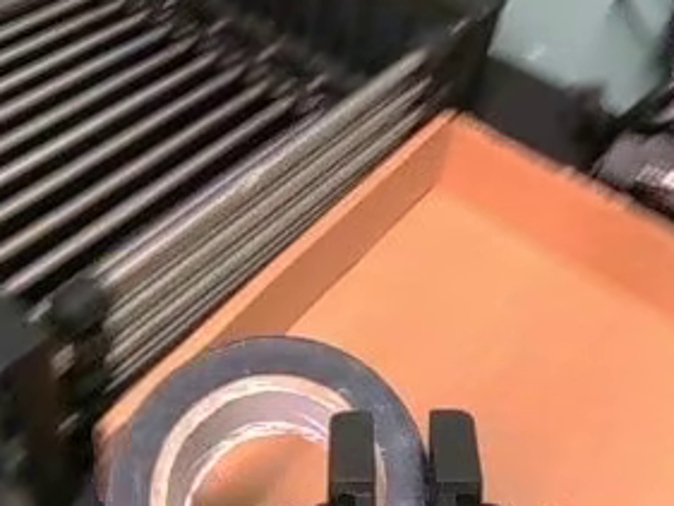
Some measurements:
Identify the one closer to the camera: the brown box @ (x=603, y=356) or point (x=51, y=346).
Point (x=51, y=346)

Estimate the distance that separates point (x=51, y=346) and the brown box @ (x=603, y=356). No need to be exact. Say it as you would aloud.
Eight inches

Please tell me the depth of point (x=257, y=360) as seen from the camera. No need to be exact. Say it as you would aloud.
Eight inches

What is the distance between the camera and point (x=53, y=284)? No need to be exact. Say it as you would aloud.
Fourteen inches

Is it more than 40 inches from the camera to point (x=581, y=37)?
No

Measure point (x=581, y=37) to point (x=257, y=360), straight line. No need to be exact. Say it as you would aloud.
Thirteen inches

From this vantage point, how far off is point (x=663, y=238)? No need to be exact. Say it as you would aloud.
Fourteen inches

